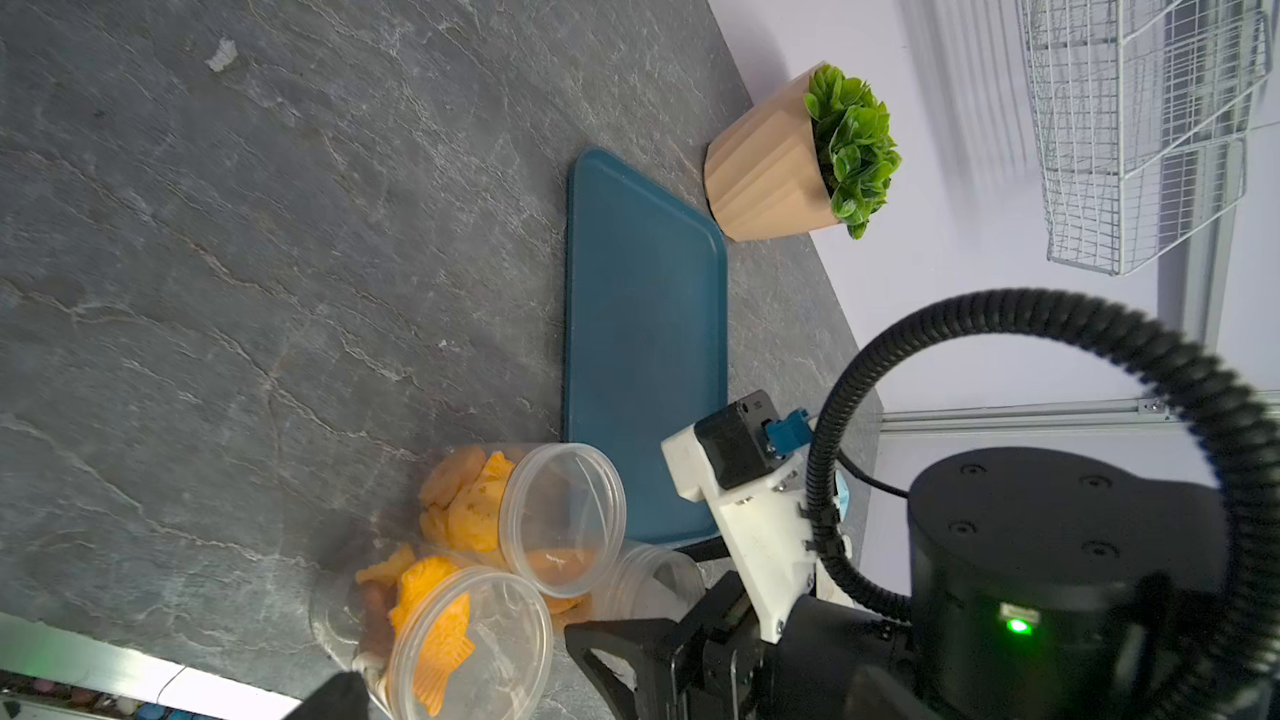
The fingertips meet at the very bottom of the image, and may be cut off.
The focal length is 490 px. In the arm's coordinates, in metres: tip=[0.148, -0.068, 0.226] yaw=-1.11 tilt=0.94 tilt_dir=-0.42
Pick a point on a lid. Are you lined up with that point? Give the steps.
Lid: pixel (568, 472)
Spot straight below the gripper: (287, 558)
Offset right in the image ≈ 0.075 m
Offset up in the image ≈ 0.040 m
Image right, in the arm's axes = (cos(yaw), sin(yaw)) = (cos(-1.11), sin(-1.11)) = (0.445, -0.896)
Image up, in the arm's axes = (-sin(yaw), cos(yaw)) = (0.896, 0.445)
Move = offset right × image right + offset up × image up = 0.075 × (0.445, -0.896) + 0.040 × (0.896, 0.445) = (0.069, -0.049) m
Goal = tip + move = (0.148, -0.068) + (0.069, -0.049) = (0.217, -0.117) m
Distance to move = √(0.069² + (-0.049)²) = 0.085 m
Lined up (within 0.02 m)? 0.085 ≥ 0.02, so no
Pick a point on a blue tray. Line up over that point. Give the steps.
Blue tray: pixel (644, 249)
Spot straight below the gripper: (287, 558)
Offset right in the image ≈ 0.266 m
Offset up in the image ≈ 0.221 m
Image right, in the arm's axes = (cos(yaw), sin(yaw)) = (cos(-1.11), sin(-1.11)) = (0.445, -0.896)
Image up, in the arm's axes = (-sin(yaw), cos(yaw)) = (0.896, 0.445)
Move = offset right × image right + offset up × image up = 0.266 × (0.445, -0.896) + 0.221 × (0.896, 0.445) = (0.316, -0.140) m
Goal = tip + move = (0.148, -0.068) + (0.316, -0.140) = (0.464, -0.208) m
Distance to move = √(0.316² + (-0.140)²) = 0.346 m
Lined up before moving (within 0.02 m)? 0.346 ≥ 0.02, so no
